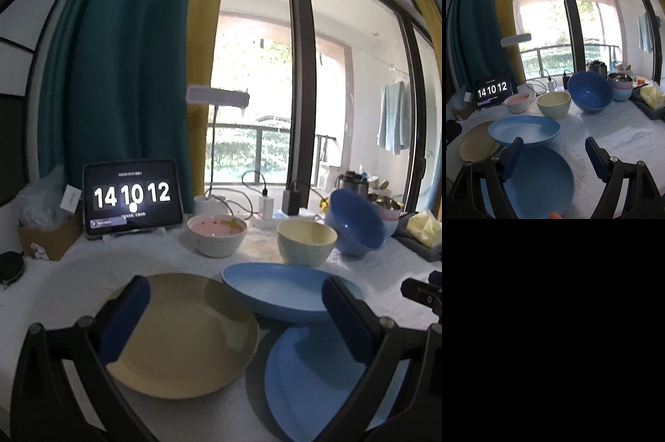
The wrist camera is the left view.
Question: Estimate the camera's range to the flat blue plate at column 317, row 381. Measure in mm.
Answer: approx. 148 millimetres

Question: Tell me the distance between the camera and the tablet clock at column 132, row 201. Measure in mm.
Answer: approx. 464 millimetres

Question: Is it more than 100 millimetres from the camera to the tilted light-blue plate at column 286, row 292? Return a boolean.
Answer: true

